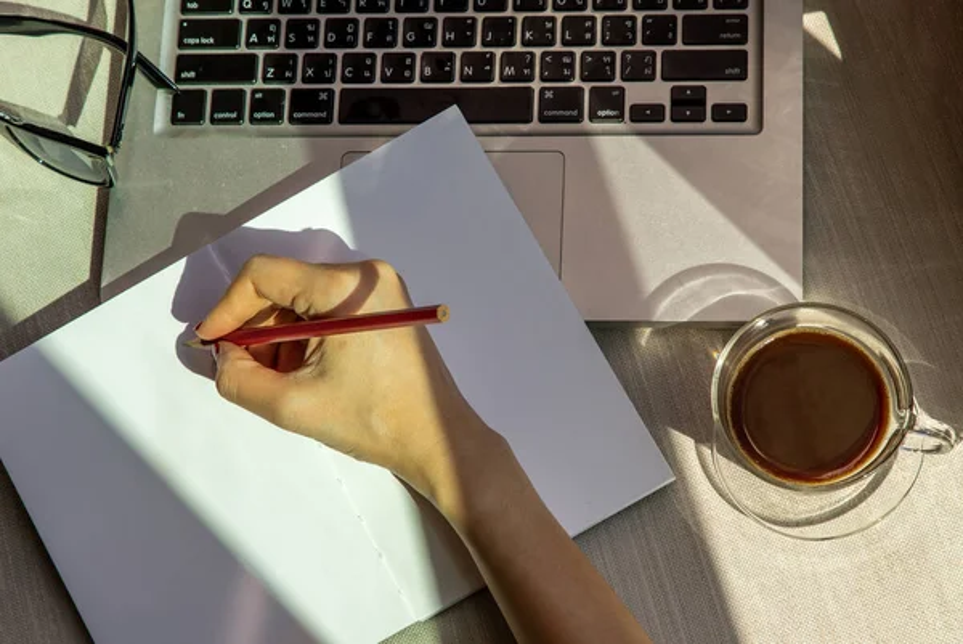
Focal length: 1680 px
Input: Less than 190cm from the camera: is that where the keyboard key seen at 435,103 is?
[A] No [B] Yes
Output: B
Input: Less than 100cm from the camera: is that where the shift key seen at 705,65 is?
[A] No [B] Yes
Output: B
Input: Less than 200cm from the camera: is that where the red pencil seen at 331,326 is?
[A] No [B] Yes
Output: B
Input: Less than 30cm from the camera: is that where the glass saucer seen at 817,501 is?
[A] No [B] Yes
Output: A
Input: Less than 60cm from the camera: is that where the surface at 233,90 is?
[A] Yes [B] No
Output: B
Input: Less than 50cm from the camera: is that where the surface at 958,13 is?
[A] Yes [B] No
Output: B
